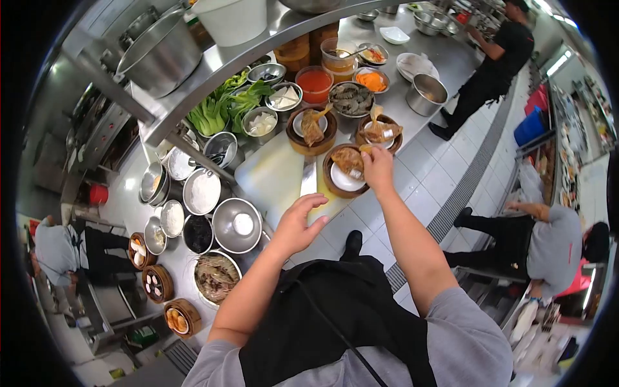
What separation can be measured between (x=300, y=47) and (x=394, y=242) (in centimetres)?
72.0

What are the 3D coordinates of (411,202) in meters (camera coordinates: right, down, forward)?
(0.787, 0.097, 1.563)

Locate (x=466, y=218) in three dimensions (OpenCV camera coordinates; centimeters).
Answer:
(139.0, 25.4, 148.4)

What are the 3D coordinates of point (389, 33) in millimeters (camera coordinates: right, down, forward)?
(383, -859, 779)

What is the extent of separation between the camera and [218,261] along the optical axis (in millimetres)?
549

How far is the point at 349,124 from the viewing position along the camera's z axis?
2.392 feet

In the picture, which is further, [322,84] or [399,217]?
[322,84]

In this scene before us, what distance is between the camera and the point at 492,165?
5.332 ft

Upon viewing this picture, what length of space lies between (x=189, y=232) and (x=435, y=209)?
174.0 cm

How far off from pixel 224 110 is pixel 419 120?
0.818 meters

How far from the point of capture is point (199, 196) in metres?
0.633

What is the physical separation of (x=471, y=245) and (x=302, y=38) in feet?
6.585

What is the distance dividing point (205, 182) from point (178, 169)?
156 millimetres

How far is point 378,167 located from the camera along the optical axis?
0.504 meters

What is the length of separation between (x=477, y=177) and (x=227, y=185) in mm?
2235

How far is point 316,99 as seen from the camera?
0.705 meters

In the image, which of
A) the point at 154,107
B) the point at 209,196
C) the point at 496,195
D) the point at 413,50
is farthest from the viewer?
the point at 496,195

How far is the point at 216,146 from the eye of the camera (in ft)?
2.050

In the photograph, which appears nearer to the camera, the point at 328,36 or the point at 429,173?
the point at 328,36

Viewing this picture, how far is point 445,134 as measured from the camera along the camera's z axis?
1625 mm

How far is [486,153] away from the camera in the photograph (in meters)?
1.646

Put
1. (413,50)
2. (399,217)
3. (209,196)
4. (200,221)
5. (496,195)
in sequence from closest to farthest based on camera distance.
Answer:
(399,217) → (200,221) → (209,196) → (413,50) → (496,195)

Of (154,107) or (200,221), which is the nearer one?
(154,107)
